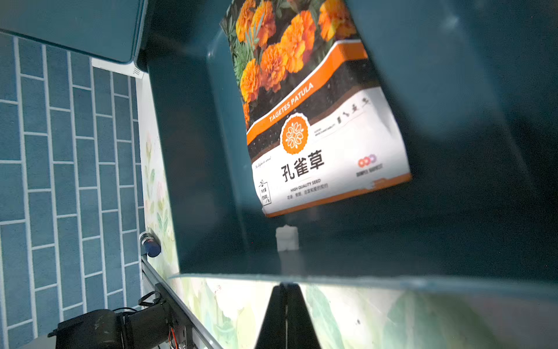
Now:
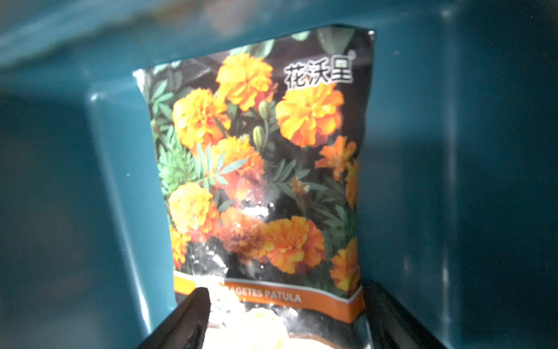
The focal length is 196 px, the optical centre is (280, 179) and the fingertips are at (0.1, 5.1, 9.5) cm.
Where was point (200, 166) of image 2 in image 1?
[248, 45]
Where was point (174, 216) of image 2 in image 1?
[243, 93]
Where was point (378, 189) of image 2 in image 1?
out of view
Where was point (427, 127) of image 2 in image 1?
out of view
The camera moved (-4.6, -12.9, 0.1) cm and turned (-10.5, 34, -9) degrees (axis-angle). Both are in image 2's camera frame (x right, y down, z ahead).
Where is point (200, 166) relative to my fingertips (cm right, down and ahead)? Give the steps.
In image 1: (248, 45)
Lens distortion: small
With the camera's turn undone = (248, 45) rotated by (10.5, -34, 9) degrees = (114, -98)
Shift in y = -98 - 166 = -264 px
Pixels from centre = -98 - 179 = -277 px
Depth = (focal length * move down - pixels from centre * move ahead) / shift = (196 * (-12.9) - (-277) * 0.1) / (-264) = (-2528.4 - (-27.7)) / (-264) = -2500.7 / (-264) = 9.5 cm
Right of the camera = (x - centre x) * depth / focal length = (200 - 280) * 9.5 / 196 = -3.9 cm
Down from the camera = (y - centre y) * depth / focal length = (166 - 179) * 9.5 / 196 = -0.6 cm
Offset = (right, down, depth) - fingertips = (-3.9, -0.6, 9.5) - (0.1, 5.1, 9.5) = (-4.0, -5.7, 0.0) cm
Between the fingers? no
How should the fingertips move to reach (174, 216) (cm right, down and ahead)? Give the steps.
In image 1: (243, 93)
Lens distortion: small
With the camera's turn undone = (243, 93) rotated by (10.5, -34, 9) degrees = (97, -20)
Shift in y = -20 - 216 = -236 px
Pixels from centre = -20 - 179 = -199 px
Depth = (focal length * move down - pixels from centre * move ahead) / shift = (196 * (-12.9) - (-199) * 0.1) / (-236) = (-2528.4 - (-19.9)) / (-236) = -2508.5 / (-236) = 10.6 cm
Right of the camera ≈ -5.7 cm
Down from the camera ≈ 1.8 cm
Offset = (right, down, depth) - fingertips = (-5.7, 1.8, 10.6) - (0.1, 5.1, 9.5) = (-5.8, -3.3, 1.1) cm
Between the fingers? no
